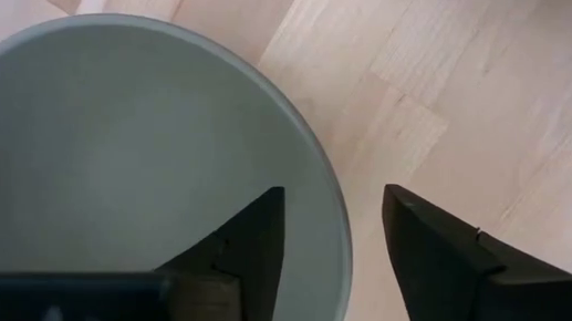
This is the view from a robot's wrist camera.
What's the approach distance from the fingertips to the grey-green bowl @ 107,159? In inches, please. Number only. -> 2.1
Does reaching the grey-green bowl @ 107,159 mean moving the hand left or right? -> left
